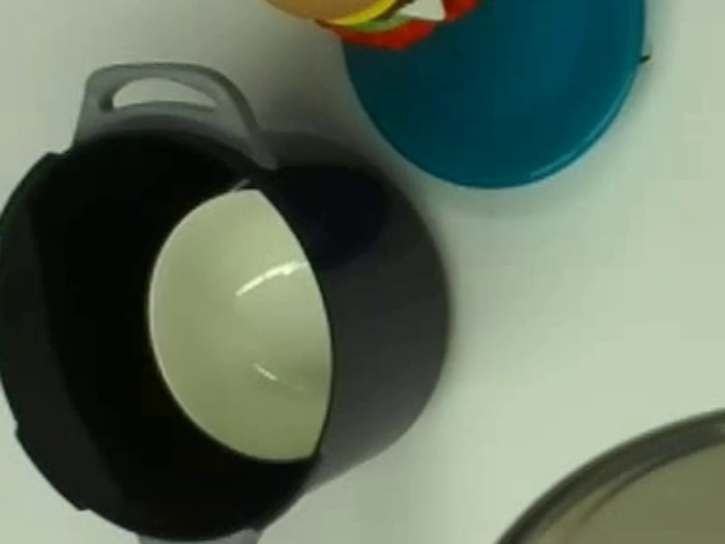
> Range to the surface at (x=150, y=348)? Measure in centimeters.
46 cm.
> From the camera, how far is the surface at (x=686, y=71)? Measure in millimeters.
392 mm.
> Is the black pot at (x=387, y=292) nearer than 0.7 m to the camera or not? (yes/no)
Yes.
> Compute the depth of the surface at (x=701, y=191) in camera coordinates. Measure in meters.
0.39 m.
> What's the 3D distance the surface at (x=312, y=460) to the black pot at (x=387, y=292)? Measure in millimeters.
55 mm.
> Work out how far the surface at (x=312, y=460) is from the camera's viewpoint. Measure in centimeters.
38 cm.
